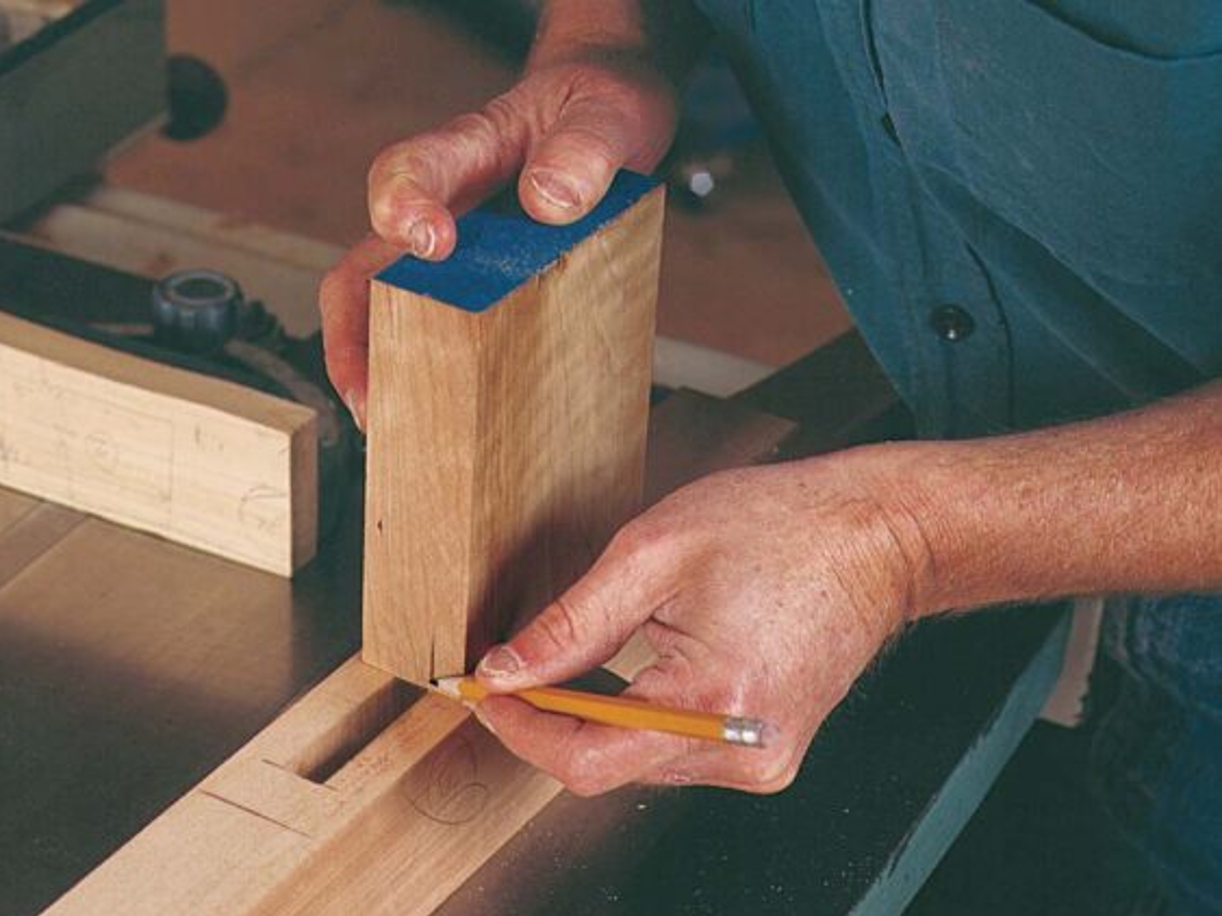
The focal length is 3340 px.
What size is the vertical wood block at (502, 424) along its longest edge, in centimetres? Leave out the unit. 14.7
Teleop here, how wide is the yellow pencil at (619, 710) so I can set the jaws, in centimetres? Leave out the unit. 0.7
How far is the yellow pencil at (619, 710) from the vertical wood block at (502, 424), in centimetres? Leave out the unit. 8.2
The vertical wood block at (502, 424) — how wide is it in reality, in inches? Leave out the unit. 3.0
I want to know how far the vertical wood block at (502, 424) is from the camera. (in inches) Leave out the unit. 34.5
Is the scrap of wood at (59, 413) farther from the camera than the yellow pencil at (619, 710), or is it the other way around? scrap of wood
